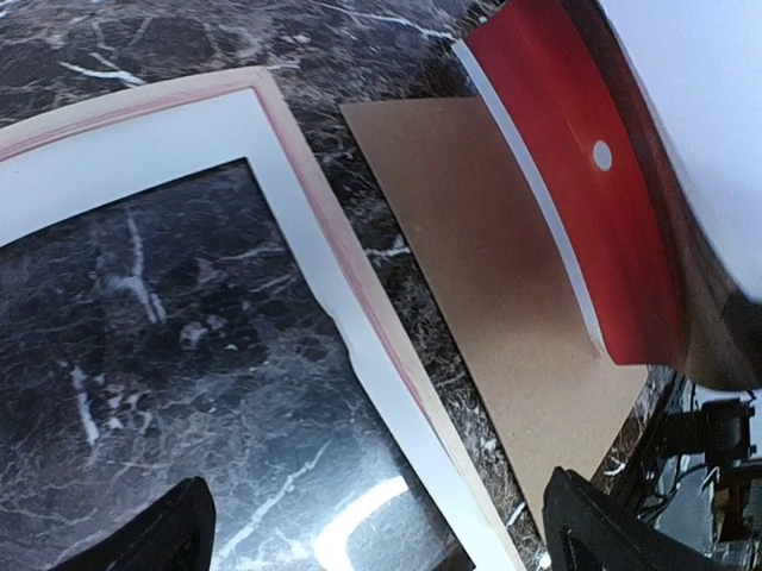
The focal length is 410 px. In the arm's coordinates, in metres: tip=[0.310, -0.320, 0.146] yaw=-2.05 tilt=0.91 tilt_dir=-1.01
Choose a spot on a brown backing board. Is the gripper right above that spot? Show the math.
Brown backing board: pixel (560, 401)
Going straight down, the gripper lands at: (245, 457)
Offset right in the image ≈ 0.279 m
Offset up in the image ≈ 0.029 m
Image right, in the arm's axes = (cos(yaw), sin(yaw)) = (cos(-2.05), sin(-2.05)) = (-0.461, -0.887)
Image up, in the arm's axes = (-sin(yaw), cos(yaw)) = (0.887, -0.461)
Move = offset right * image right + offset up * image up = 0.279 * (-0.461, -0.887) + 0.029 * (0.887, -0.461) = (-0.103, -0.261) m
Goal = tip + move = (0.310, -0.320) + (-0.103, -0.261) = (0.207, -0.581) m
Distance to move = sqrt((-0.103)^2 + (-0.261)^2) = 0.281 m
Lined up (within 0.02 m)? 0.281 >= 0.02, so no
